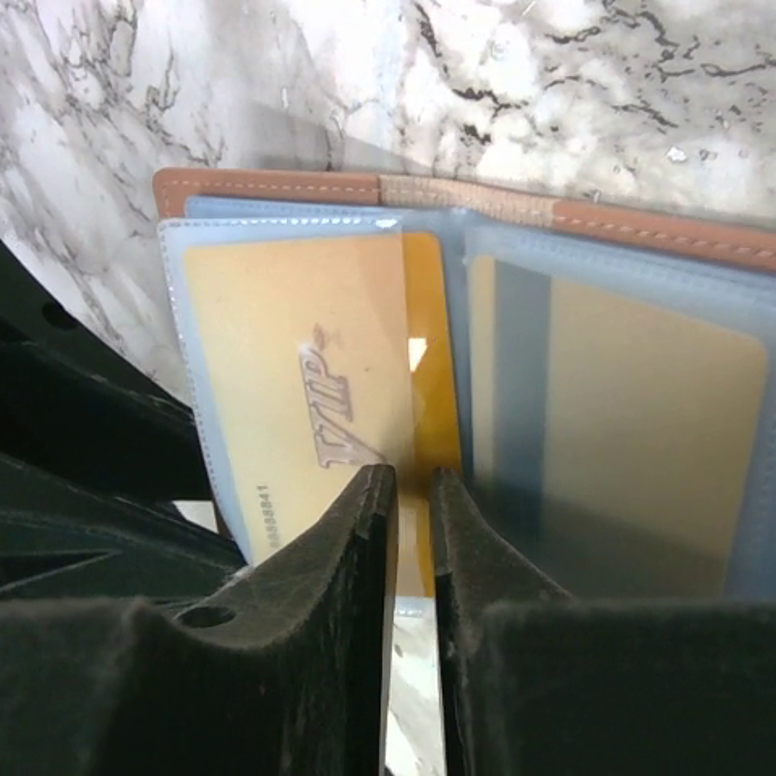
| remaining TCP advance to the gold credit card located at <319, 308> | 20 millimeters |
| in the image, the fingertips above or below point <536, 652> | above |
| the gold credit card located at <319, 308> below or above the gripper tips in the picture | above |
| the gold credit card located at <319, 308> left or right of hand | left |
